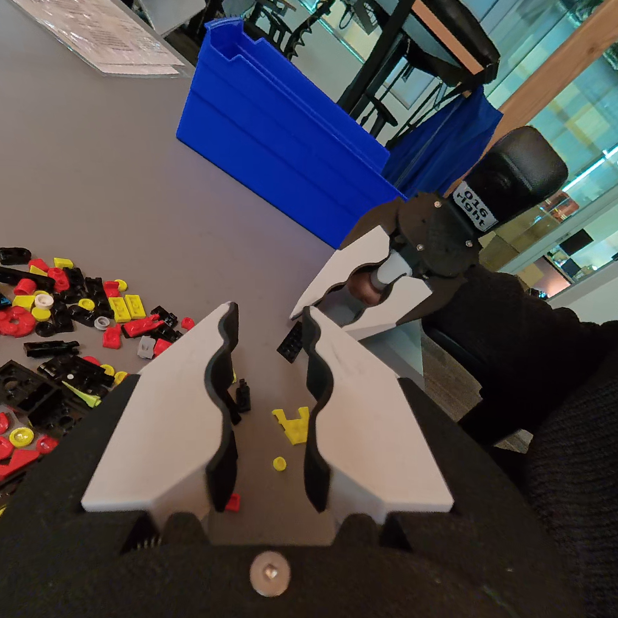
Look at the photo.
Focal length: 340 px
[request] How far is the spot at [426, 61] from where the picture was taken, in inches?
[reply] 77 in.
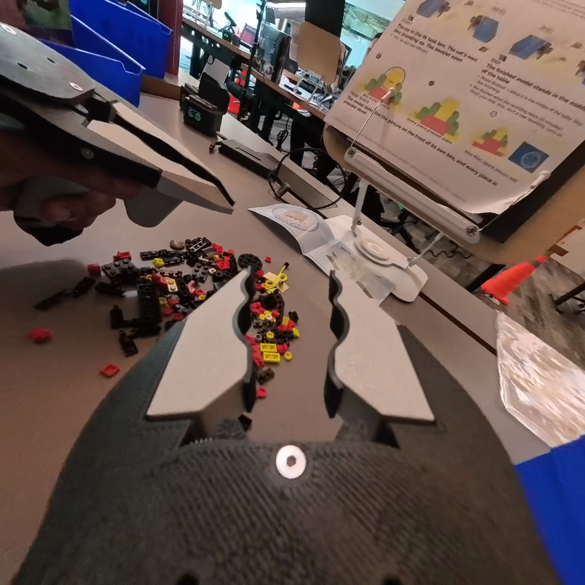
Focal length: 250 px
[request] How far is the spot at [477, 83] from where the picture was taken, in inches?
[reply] 12 in.
